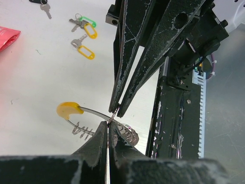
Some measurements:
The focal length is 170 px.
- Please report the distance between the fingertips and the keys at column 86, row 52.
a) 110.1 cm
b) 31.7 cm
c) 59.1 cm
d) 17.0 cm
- b
